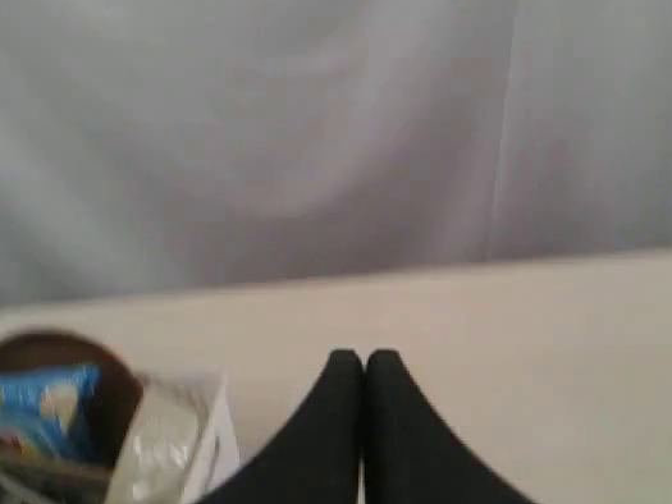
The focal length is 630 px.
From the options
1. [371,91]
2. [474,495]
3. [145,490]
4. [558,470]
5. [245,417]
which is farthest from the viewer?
[371,91]

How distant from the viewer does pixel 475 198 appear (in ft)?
2.442

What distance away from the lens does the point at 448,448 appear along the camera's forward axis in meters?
0.082

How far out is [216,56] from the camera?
664mm

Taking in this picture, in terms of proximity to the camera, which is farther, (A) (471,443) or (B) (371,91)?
(B) (371,91)

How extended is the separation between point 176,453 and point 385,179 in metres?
0.489

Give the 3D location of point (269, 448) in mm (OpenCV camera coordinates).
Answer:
(-8, 25, 80)

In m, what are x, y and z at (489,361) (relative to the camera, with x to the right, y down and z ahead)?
(0.140, 0.099, 0.574)

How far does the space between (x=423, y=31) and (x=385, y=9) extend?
43 millimetres

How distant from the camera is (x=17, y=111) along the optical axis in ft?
2.337

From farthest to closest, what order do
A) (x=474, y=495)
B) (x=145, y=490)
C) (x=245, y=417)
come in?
(x=245, y=417), (x=145, y=490), (x=474, y=495)

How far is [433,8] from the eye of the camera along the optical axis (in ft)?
2.023

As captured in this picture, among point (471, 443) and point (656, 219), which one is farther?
point (656, 219)

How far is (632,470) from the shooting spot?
45.6cm

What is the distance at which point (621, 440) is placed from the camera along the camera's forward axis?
1.573ft

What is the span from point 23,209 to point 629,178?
71.8 cm

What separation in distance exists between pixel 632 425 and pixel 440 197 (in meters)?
0.341

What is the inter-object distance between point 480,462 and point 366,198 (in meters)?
0.683

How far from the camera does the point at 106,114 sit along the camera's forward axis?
2.329 feet

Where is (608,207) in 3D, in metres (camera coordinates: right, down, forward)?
(0.321, -0.052, 0.740)

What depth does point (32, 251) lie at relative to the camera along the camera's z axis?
0.817 meters

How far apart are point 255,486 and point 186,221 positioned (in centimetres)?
74.1
